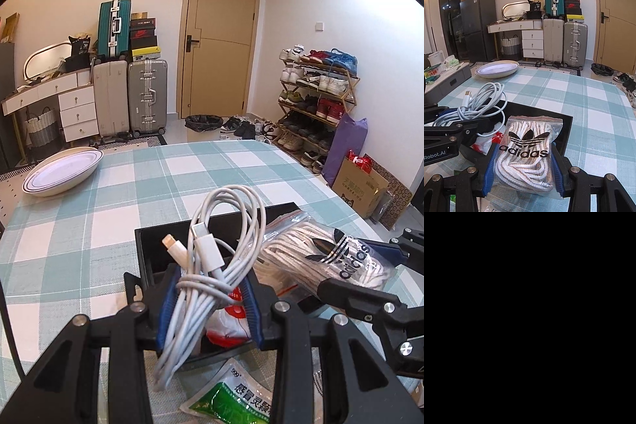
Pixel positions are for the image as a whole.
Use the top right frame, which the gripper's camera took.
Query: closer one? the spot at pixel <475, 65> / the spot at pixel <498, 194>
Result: The spot at pixel <498, 194>
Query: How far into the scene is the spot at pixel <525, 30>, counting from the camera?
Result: 5.6 feet
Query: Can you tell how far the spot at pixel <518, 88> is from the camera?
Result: 1.4 feet
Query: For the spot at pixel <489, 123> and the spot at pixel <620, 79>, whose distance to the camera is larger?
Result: The spot at pixel <620, 79>
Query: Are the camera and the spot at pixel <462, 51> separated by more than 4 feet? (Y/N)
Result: Y
